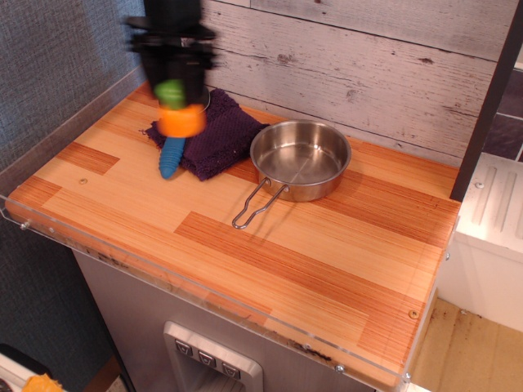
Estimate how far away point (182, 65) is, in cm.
41.5
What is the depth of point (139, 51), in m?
0.435
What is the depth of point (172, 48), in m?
0.428
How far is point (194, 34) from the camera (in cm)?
40.0
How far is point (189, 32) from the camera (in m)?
0.405
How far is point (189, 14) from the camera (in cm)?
41.7
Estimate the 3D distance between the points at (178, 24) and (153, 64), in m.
0.050
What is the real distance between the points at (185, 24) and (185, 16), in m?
0.007
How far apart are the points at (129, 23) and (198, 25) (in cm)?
6.5
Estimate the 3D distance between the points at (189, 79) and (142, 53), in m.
0.052
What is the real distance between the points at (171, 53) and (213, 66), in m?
0.046
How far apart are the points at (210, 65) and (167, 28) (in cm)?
4.6
